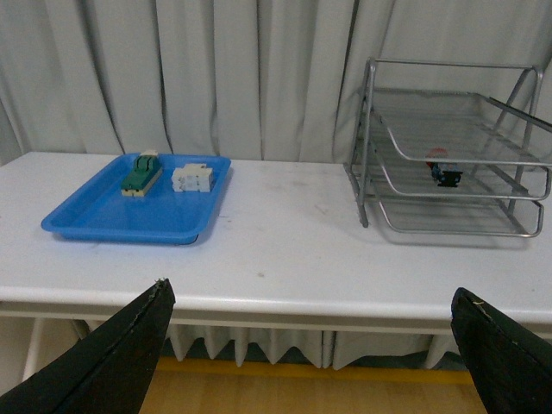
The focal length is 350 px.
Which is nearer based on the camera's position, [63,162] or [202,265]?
[202,265]

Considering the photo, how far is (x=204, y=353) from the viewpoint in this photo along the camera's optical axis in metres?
1.223

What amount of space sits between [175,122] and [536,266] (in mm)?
734

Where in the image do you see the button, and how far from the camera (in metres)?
(445, 172), 0.608 metres

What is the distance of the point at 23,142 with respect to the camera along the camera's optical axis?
840mm

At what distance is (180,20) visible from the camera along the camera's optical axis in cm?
65.4

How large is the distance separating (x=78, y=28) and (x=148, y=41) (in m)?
0.134

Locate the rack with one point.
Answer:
(457, 154)

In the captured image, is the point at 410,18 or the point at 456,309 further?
the point at 410,18

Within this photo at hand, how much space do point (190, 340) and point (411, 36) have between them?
108.6 cm

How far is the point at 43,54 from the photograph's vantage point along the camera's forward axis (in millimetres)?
715

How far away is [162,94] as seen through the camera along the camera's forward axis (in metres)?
0.753

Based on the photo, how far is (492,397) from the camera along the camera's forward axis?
0.273 ft

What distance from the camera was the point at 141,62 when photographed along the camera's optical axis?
0.703m

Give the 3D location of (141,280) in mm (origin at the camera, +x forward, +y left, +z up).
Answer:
(477, 187, -96)

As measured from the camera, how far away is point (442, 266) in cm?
51.7

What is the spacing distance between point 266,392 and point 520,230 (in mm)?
883

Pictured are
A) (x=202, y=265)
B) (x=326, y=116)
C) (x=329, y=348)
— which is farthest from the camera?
(x=329, y=348)

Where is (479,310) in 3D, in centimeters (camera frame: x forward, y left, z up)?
(8.7, -5.2, -2.5)
